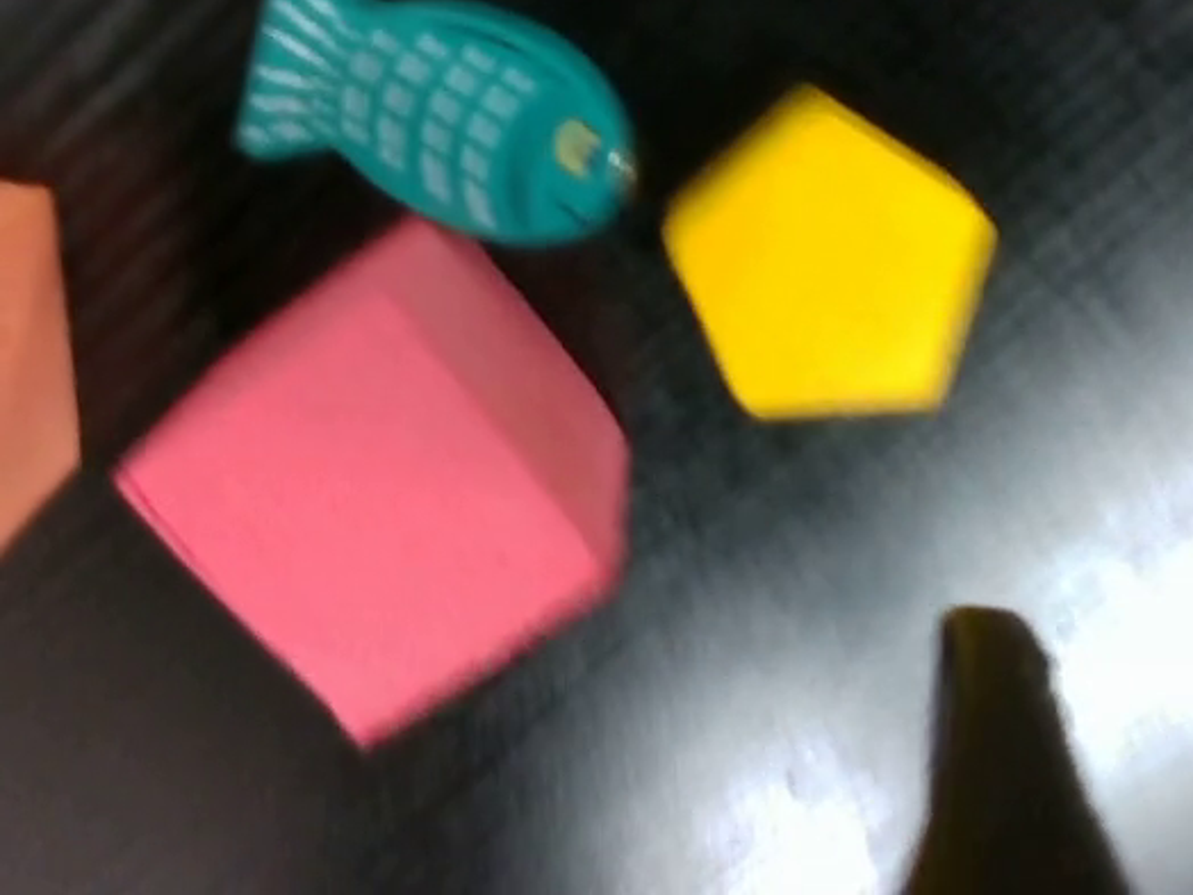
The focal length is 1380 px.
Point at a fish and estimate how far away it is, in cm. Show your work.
Position in the image: (458, 103)
Edge pixels: (257, 38), (635, 171)
Apparent span = sqrt((635 - 257)**2 + (171 - 38)**2) = 401 px
Physical span ~ 4.2 cm
Depth = focal length * physical span / apparent span = 1380 * 4.2 / 401 = 14.5 cm
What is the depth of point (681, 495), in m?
0.171
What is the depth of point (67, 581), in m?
0.177
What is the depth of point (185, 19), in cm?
15.5
